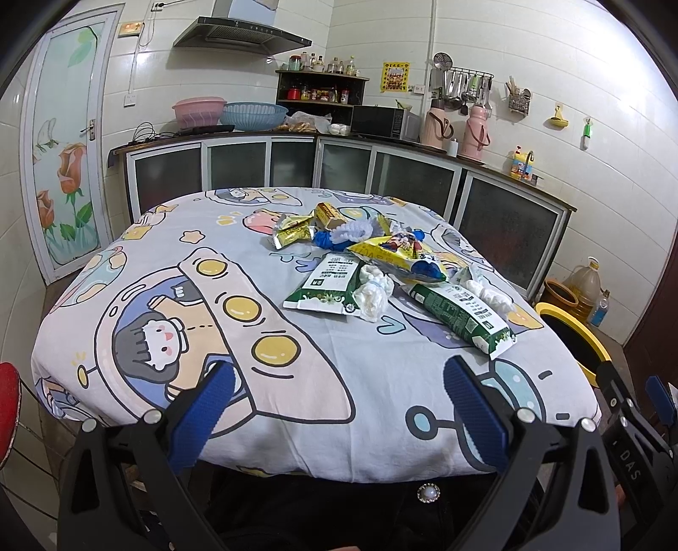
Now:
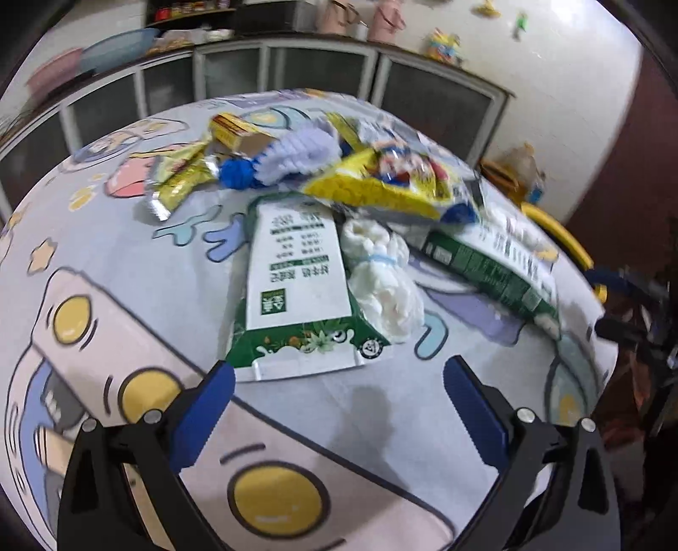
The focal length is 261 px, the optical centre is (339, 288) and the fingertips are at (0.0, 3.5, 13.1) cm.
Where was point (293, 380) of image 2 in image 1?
[312, 314]
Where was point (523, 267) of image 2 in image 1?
[473, 309]
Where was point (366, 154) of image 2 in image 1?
[387, 237]
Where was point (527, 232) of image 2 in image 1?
[497, 297]
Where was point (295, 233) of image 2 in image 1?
[338, 264]
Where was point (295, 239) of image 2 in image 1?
[337, 265]
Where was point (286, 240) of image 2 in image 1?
[333, 265]
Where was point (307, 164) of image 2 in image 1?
[354, 237]
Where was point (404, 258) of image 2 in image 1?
[388, 288]
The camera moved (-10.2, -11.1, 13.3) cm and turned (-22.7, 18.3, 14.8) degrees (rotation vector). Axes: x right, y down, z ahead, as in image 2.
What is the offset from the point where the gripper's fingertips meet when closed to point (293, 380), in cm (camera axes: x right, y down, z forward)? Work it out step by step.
Match in image 1: (312, 314)
Lens distortion: small
Corrected for the turn = (312, 314) rotated by (22.7, -18.3, -14.8) degrees = (213, 225)
Parallax in y = 225 − 380 = -155 px
Pixels from centre = 225 − 288 = -63 px
Depth = (focal length × move down − pixels from centre × move ahead) ÷ parallax = (261 × (-11.1) − (-63) × 13.3) ÷ (-155) = (-2897.1 − (-837.9)) ÷ (-155) = -2059.2 ÷ (-155) = 13.3 cm
Right of the camera ≈ -2.5 cm
Down from the camera ≈ 4.9 cm
From the fingertips = (right, down, depth) − fingertips = (-2.5, 4.9, 13.3) − (0.0, 3.5, 13.1) = (-2.5, 1.4, 0.2) cm
If I closed now, would that point be between the fingertips? maybe
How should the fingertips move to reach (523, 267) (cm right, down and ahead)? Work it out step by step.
Match in image 1: (473, 309)
Lens distortion: too large to triangulate
Depth by eye ≈ 18.0 cm
Right of the camera ≈ 15.5 cm
Down from the camera ≈ -1.8 cm
From the fingertips = (right, down, depth) − fingertips = (15.5, -1.8, 18.0) − (0.0, 3.5, 13.1) = (15.5, -5.3, 4.9) cm
If I closed now, would that point be between the fingertips? no
